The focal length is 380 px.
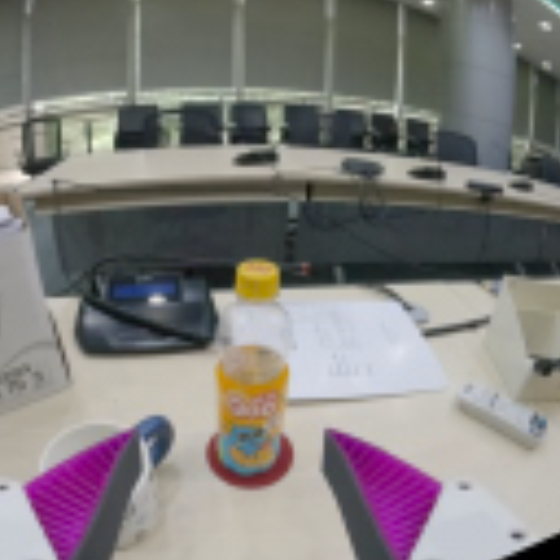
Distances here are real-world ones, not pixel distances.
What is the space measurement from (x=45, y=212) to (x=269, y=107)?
13.577ft

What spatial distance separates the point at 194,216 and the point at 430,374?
4.843 feet

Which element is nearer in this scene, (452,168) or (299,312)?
(299,312)

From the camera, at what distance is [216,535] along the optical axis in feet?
0.92

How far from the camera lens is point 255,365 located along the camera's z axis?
27.6 cm

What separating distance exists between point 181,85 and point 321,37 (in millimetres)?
2169

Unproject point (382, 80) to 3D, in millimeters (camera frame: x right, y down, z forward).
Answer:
(1730, -3172, 5387)

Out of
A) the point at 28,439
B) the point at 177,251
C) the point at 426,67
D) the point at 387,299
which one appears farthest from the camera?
the point at 426,67

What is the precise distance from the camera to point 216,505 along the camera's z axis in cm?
31.0

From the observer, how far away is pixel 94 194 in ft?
4.75

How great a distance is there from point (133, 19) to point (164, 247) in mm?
3836

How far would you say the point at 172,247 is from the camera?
1.80 metres

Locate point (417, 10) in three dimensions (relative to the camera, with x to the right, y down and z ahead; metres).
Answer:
(2.527, -4.568, 4.962)

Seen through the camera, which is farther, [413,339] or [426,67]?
[426,67]

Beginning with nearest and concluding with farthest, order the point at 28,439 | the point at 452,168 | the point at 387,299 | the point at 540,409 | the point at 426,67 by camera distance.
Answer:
the point at 28,439
the point at 540,409
the point at 387,299
the point at 452,168
the point at 426,67

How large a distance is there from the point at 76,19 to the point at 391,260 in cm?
454.4

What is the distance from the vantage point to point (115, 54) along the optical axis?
3.82 metres

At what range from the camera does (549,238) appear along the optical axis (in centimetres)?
252.5

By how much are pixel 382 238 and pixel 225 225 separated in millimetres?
807

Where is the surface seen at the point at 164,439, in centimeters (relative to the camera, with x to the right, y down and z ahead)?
(-10.3, 14.6, 31.7)

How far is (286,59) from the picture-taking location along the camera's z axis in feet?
15.43

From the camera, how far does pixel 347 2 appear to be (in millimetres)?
4549

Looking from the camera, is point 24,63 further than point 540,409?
Yes
